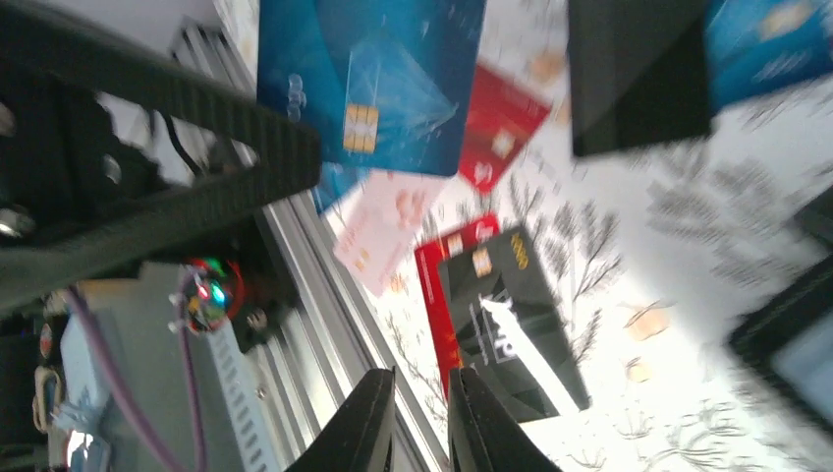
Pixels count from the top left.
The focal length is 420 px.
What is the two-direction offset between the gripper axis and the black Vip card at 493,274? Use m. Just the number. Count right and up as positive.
+0.032, -0.032
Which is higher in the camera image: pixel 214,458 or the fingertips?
the fingertips
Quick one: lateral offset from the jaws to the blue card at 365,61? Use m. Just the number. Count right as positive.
-0.016
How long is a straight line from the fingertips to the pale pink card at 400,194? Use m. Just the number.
0.168
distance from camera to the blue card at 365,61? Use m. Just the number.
0.103
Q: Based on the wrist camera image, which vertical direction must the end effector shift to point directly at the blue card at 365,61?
up
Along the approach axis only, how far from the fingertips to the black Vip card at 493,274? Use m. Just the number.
0.108
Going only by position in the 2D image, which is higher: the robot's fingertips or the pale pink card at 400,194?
the pale pink card at 400,194
